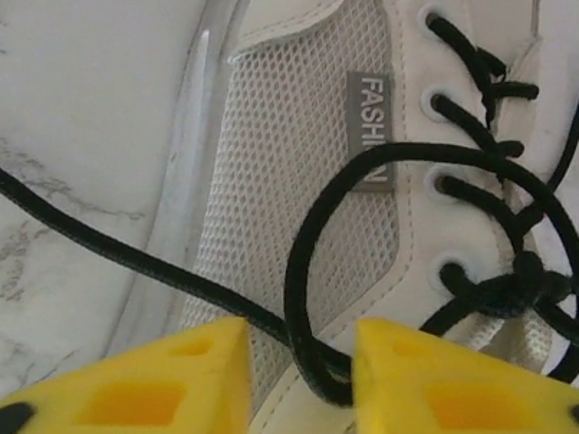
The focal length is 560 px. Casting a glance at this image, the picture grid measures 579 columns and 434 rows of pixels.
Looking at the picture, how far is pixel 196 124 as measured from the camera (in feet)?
0.494

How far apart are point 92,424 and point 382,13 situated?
99 millimetres

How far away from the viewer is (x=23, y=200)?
0.129 metres

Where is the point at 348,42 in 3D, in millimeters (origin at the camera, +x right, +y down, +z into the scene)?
(13, -38, 121)

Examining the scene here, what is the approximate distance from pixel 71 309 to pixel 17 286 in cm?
1.4

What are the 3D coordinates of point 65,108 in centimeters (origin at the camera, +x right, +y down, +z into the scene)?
(-5.4, -2.6, 13.4)

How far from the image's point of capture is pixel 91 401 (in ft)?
0.230

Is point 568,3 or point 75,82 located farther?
point 568,3

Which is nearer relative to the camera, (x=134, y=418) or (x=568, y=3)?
(x=134, y=418)

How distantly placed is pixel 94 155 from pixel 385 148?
0.074m

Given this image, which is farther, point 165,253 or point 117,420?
point 165,253

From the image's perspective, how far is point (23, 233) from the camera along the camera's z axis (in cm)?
13.2

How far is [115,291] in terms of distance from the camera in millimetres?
146

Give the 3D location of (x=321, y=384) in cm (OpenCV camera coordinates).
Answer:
(0.6, 2.9, 10.0)

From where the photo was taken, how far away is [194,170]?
0.151 meters

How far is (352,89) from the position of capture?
0.120 metres

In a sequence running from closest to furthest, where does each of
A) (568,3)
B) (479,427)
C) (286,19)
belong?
(479,427) < (286,19) < (568,3)

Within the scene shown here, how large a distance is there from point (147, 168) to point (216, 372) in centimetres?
8.5

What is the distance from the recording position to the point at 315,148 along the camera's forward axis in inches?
4.65

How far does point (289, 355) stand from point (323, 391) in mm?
11

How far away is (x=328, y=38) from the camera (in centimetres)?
12.0

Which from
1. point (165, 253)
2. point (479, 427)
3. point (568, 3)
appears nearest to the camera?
point (479, 427)
